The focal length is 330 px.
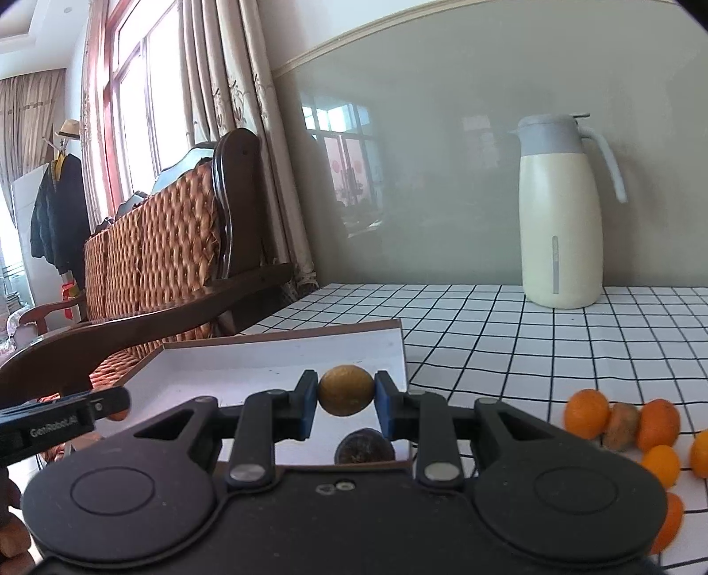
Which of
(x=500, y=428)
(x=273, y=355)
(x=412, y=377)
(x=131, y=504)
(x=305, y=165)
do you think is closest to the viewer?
(x=131, y=504)

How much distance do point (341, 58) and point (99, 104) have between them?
1825 millimetres

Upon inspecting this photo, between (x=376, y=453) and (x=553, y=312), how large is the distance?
1.127 ft

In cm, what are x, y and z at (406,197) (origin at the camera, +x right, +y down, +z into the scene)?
(11.6, -20.2, 61.9)

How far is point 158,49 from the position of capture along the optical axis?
1.047 metres

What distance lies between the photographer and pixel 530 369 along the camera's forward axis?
0.965 ft

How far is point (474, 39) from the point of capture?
1.399 feet

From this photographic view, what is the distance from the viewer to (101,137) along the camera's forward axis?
139.7cm

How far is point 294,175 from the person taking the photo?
74.9 cm

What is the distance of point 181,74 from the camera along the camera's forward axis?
719mm

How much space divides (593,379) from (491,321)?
180 mm

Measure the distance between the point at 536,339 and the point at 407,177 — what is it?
1.312 ft

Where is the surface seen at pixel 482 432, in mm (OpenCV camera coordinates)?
(36, 35, 77)

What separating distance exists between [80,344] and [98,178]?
5.571 feet

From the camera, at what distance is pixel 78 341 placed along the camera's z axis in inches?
14.03

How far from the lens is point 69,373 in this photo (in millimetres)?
343

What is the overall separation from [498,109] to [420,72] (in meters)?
0.167

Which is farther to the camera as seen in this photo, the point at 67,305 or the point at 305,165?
the point at 67,305

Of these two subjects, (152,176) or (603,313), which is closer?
(603,313)

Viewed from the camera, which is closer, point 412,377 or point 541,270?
point 412,377

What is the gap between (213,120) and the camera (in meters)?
0.732

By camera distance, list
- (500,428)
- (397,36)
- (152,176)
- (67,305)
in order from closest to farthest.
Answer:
1. (500,428)
2. (397,36)
3. (152,176)
4. (67,305)

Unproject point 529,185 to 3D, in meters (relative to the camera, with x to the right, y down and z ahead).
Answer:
(0.251, -0.158, 0.386)
